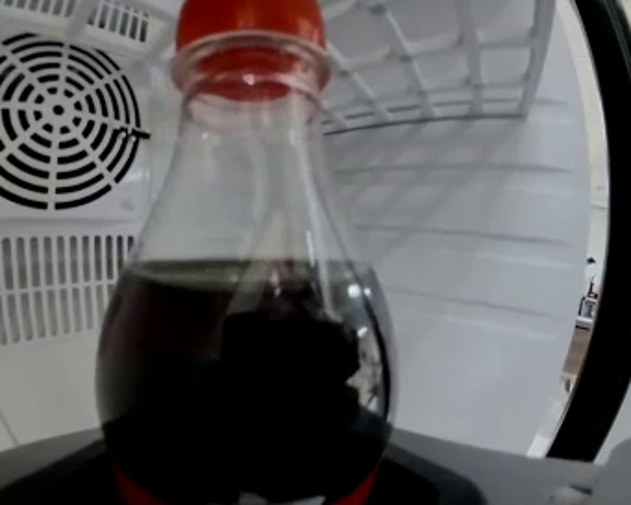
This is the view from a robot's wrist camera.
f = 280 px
### what is the distance from camera to point (x=426, y=357) minus the distance to the round fan vent at (x=47, y=121)
(in centimetres) Round it. Leave out the unit.
11

### what is the distance from camera to point (x=372, y=124) minus the distance to point (x=8, y=93)
(in centimetres) Round it. Leave out the unit.
13

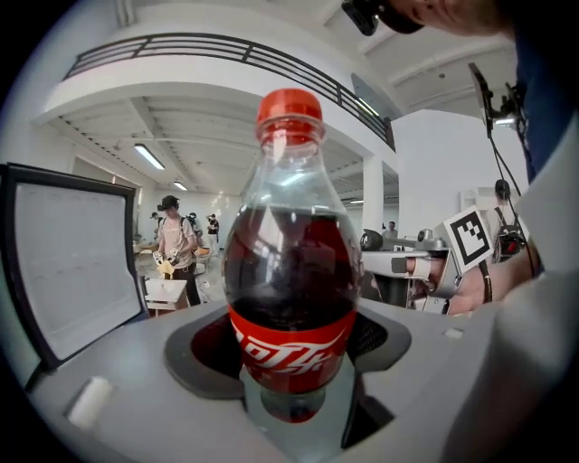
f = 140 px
### what is the distance from camera to point (x=395, y=209) minus the distance to the cola bottle at (x=292, y=270)
(in centimetres) Round it. Leave out the unit.
366

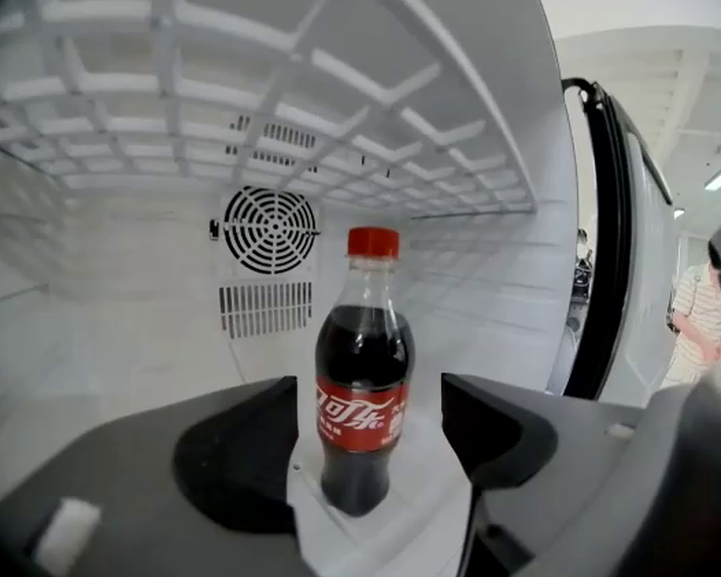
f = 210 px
### what is the distance from camera to point (x=417, y=254) minus the distance to the drink bottle at (x=361, y=336)
(in centimetres) Round it. Leave out the unit.
16

